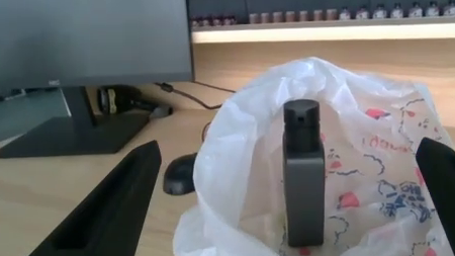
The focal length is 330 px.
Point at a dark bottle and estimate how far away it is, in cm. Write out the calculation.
Position in the image: (304, 184)
Edges: (304, 99), (304, 246)
Apparent span = 246 - 99 = 147 px
Physical span: about 13.8 cm
Distance from the camera = focal length * physical span / apparent span = 330 * 13.8 / 147 = 31.0 cm
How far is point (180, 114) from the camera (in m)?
0.734
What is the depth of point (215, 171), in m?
0.200
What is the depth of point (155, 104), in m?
0.754
